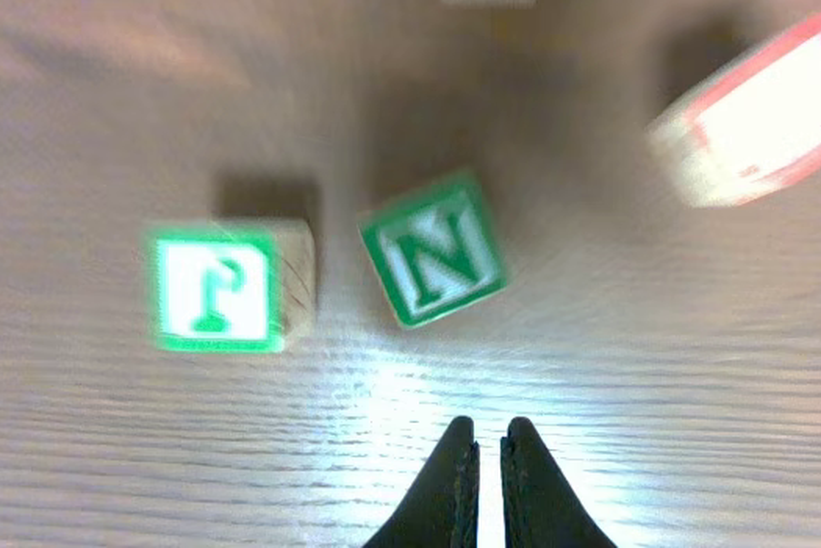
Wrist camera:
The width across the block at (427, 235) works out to 29 mm.
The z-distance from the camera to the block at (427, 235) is 121 mm.
